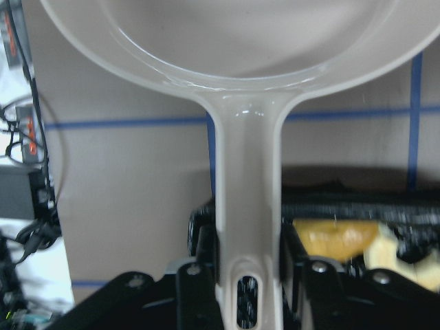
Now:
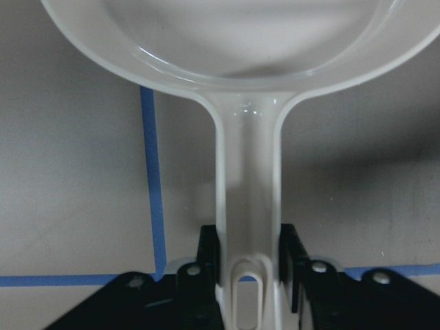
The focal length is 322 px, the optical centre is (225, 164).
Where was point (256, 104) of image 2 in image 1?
moved
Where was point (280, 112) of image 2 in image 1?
moved
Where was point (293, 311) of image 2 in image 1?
on the gripper
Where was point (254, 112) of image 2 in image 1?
moved
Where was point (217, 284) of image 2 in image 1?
moved
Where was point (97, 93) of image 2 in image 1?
out of view
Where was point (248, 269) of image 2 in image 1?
moved
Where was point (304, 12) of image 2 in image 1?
out of view
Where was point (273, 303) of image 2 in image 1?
moved
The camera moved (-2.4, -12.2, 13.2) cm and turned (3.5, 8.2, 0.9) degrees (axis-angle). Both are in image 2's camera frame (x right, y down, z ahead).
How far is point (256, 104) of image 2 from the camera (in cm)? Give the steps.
In image 1: it moved, so can't triangulate
Depth by eye ≈ 15.4 cm
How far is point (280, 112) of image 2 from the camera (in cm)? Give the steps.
In image 1: it moved, so can't triangulate
Depth by eye ≈ 15.3 cm
